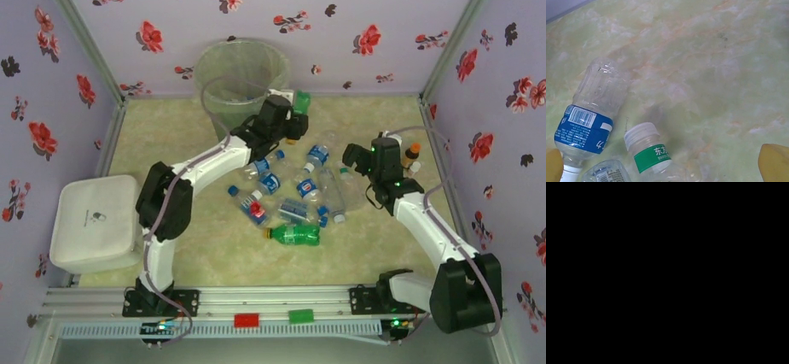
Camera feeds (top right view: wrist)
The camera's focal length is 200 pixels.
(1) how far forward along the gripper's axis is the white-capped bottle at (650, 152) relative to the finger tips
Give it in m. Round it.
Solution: It's 0.09 m.
